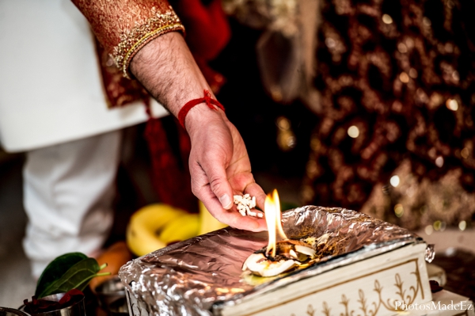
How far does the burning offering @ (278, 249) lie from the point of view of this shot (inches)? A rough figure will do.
37

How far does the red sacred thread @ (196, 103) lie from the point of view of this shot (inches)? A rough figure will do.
45

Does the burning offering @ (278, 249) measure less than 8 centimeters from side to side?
no

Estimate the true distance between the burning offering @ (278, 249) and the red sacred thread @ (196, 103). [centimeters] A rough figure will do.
32

